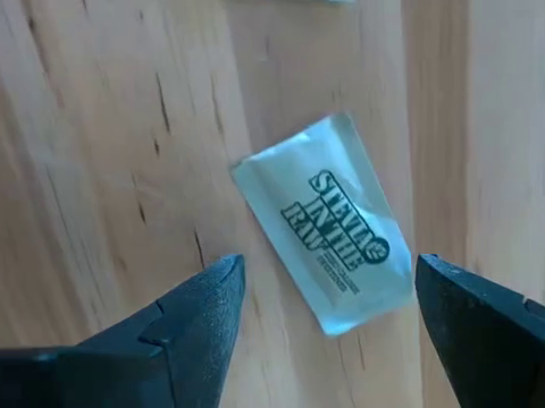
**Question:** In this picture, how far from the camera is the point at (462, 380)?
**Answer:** approx. 79 millimeters

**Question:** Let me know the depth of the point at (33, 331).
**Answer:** approx. 113 millimeters

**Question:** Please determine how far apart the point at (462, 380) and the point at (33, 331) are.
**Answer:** approx. 118 millimeters

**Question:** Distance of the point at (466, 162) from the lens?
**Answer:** approx. 103 millimeters

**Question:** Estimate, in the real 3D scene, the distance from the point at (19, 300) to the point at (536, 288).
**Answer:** approx. 162 millimeters

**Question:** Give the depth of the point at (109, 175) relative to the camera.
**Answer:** approx. 100 millimeters

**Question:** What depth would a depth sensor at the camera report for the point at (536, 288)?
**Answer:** approx. 117 millimeters

